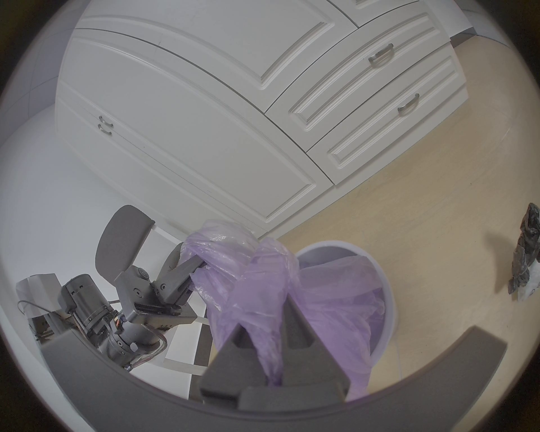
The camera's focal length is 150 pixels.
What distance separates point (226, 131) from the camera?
42.6 centimetres.
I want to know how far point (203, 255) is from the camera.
14.1 centimetres.
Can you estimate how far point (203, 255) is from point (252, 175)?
44.3 centimetres.
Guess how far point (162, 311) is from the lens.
11.1 centimetres.
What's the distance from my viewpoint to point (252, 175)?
54.0 centimetres.
